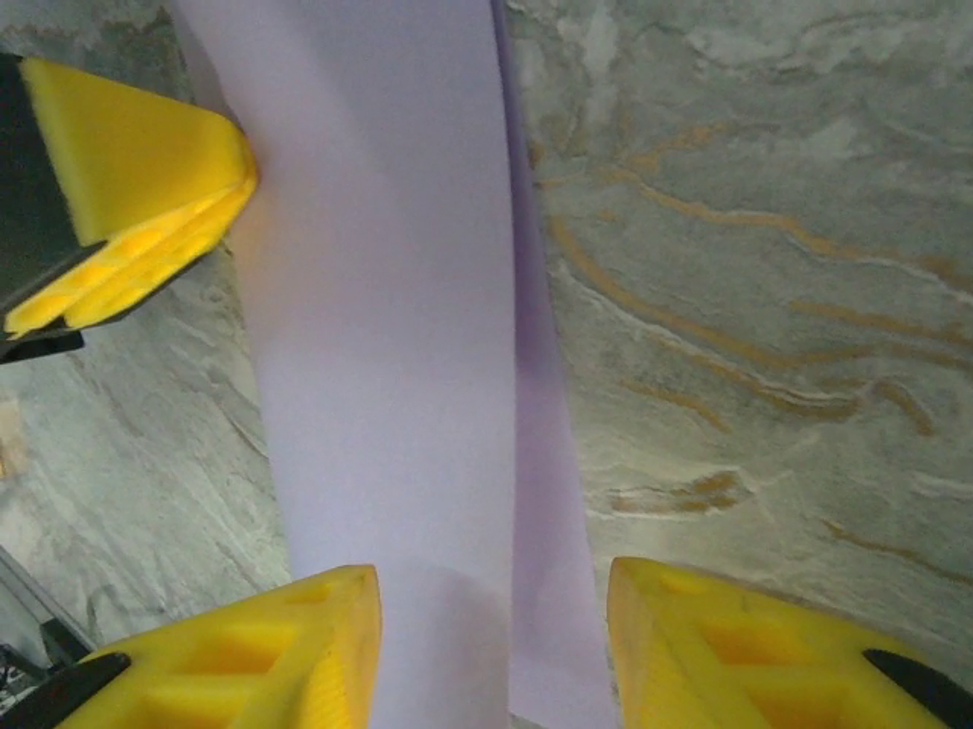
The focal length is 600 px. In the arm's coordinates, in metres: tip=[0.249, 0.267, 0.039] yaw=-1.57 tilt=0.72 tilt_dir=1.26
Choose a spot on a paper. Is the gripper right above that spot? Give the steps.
Paper: at (411, 380)
Going straight down, the gripper lands at: (577, 529)
Gap right in the image ≈ -0.041 m
Gap up in the image ≈ 0.023 m
Image right, in the arm's axes = (cos(yaw), sin(yaw)) = (cos(-1.57), sin(-1.57)) = (0.001, -1.000)
Image up, in the arm's axes = (-sin(yaw), cos(yaw)) = (1.000, 0.001)
Move = gap right × image right + gap up × image up = -0.041 × (0.001, -1.000) + 0.023 × (1.000, 0.001) = (0.023, 0.041) m
Goal = tip + move = (0.249, 0.267) + (0.023, 0.041) = (0.272, 0.308) m
Length of the move = √(0.023² + 0.041²) = 0.047 m
Lined up (within 0.02 m)? 0.047 ≥ 0.02, so no
